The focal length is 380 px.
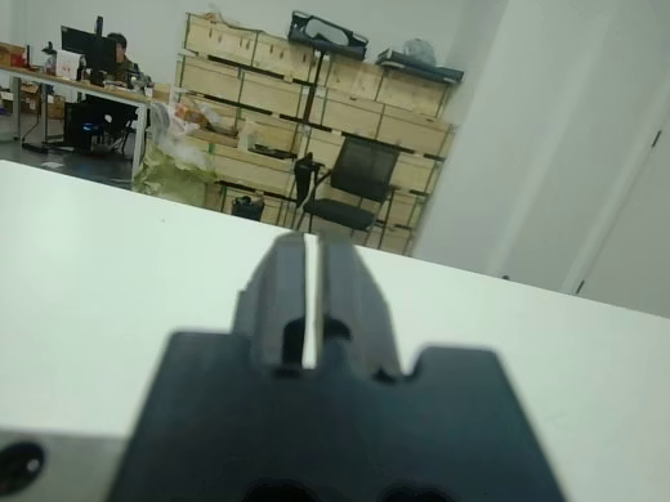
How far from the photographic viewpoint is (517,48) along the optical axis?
7.710 ft

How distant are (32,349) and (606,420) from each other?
45.1 cm

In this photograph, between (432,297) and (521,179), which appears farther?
(521,179)

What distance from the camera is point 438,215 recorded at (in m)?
2.655

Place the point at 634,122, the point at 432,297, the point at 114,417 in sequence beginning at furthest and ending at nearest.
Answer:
the point at 634,122
the point at 432,297
the point at 114,417

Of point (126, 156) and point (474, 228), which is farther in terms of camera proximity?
point (126, 156)

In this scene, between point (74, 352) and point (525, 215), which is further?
point (525, 215)

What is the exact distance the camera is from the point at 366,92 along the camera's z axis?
2.720 meters

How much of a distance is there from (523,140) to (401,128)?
0.764 m

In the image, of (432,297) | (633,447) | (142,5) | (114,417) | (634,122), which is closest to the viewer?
(114,417)

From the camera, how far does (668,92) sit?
2367 mm

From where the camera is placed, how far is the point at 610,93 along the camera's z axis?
93.92 inches

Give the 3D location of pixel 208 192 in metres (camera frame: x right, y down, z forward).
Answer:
(-0.804, -0.372, 2.377)

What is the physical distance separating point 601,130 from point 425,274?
250.8 centimetres

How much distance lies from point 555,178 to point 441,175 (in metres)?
0.694

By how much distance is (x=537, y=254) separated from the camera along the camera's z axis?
2678 mm

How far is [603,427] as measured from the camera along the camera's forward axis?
32.5cm

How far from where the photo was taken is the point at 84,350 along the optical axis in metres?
0.241

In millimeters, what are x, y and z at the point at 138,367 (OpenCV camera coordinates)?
(-130, 77, 240)

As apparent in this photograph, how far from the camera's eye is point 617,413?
351 millimetres

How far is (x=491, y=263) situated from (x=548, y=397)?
100.03 inches

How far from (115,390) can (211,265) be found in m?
0.194

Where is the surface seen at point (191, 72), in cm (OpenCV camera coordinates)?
(-98.5, -122.2, 260.0)
